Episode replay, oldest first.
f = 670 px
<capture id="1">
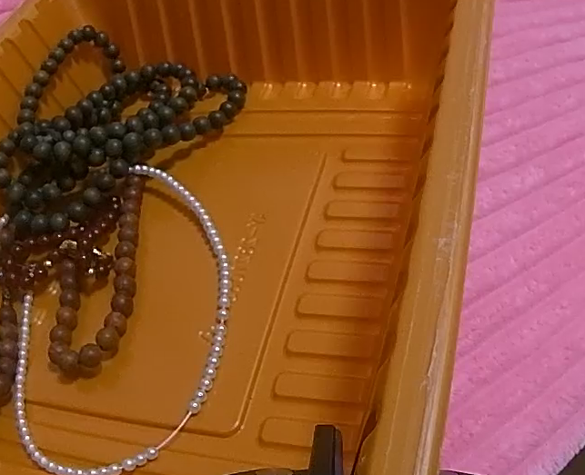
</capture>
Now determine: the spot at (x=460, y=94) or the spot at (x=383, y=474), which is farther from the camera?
the spot at (x=460, y=94)
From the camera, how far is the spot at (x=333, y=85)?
29.3cm
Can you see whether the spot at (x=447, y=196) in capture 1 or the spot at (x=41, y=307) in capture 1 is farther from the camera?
the spot at (x=41, y=307) in capture 1
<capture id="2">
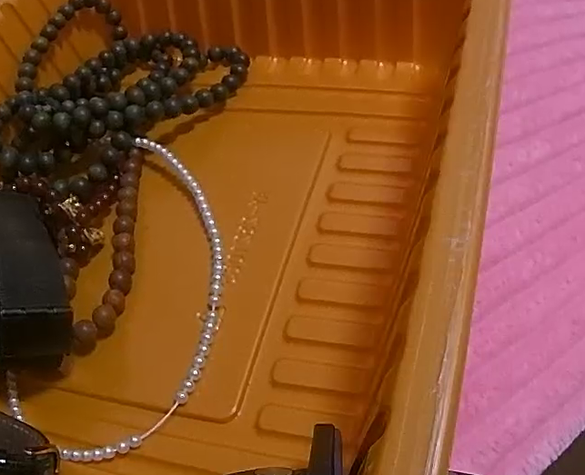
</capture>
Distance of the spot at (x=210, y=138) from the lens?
26.2cm
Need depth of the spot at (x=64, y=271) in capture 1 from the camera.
24.0cm
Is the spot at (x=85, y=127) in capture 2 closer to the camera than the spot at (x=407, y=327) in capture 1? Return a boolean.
false
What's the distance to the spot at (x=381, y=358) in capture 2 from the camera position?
18.3cm
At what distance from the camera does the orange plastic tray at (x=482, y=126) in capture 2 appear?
15.6cm
